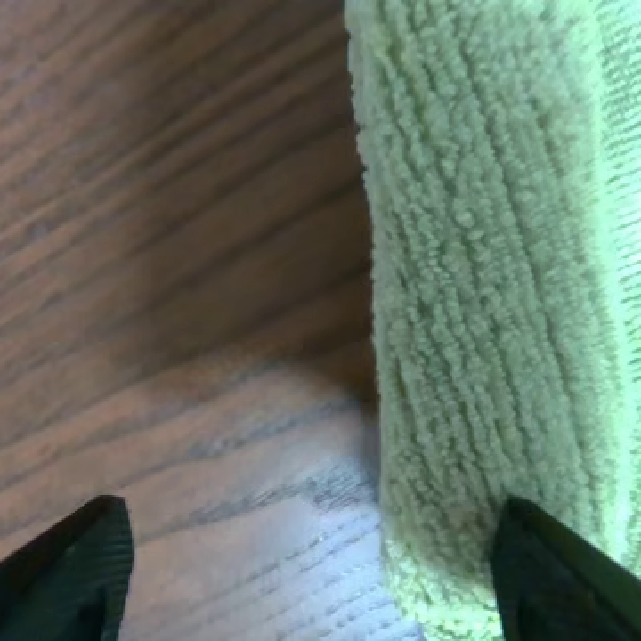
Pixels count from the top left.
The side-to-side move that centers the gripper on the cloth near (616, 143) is 57 mm right.
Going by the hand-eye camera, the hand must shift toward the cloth up.
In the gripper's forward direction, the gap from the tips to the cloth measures 38 mm.
